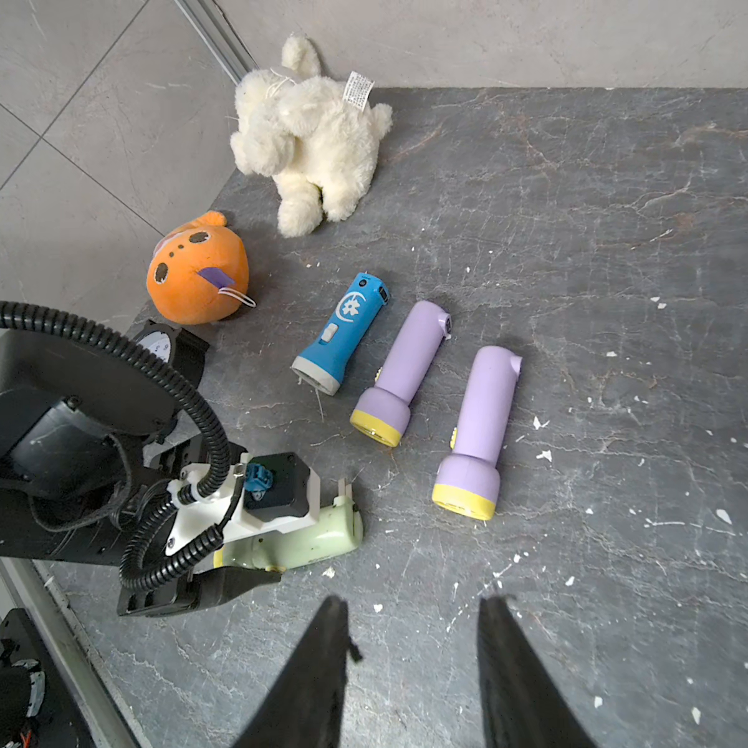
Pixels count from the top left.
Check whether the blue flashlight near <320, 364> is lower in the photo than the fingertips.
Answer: No.
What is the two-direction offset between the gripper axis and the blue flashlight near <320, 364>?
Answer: Move the gripper 9.0 cm left and 7.4 cm down.
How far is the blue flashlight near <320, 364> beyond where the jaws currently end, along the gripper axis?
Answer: It's 28.0 cm.
